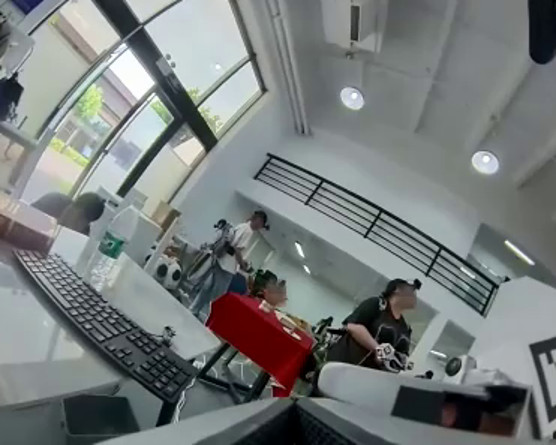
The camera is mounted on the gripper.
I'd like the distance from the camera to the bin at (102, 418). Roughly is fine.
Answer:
0.5 metres.
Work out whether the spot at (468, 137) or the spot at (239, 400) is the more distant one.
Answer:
The spot at (468, 137).
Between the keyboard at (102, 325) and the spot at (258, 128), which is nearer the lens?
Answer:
The keyboard at (102, 325).
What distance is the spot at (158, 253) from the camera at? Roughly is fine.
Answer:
1.7 metres.
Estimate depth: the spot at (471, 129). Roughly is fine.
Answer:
3.6 metres.
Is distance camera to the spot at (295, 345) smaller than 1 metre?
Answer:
No.
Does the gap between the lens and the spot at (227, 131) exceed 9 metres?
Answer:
No.
